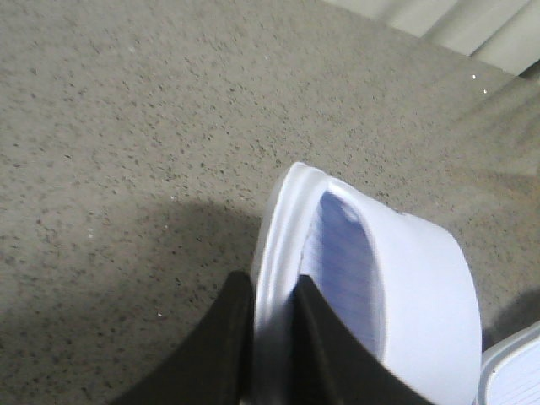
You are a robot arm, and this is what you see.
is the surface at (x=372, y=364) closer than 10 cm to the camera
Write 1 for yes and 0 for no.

1

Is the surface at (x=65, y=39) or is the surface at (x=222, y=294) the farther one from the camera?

surface at (x=65, y=39)

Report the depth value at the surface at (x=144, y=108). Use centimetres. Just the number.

27.0

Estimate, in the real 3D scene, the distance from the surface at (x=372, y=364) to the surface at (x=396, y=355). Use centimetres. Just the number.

5.6

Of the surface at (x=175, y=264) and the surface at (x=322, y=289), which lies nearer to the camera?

surface at (x=322, y=289)

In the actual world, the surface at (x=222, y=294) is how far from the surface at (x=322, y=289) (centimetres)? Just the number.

4.9

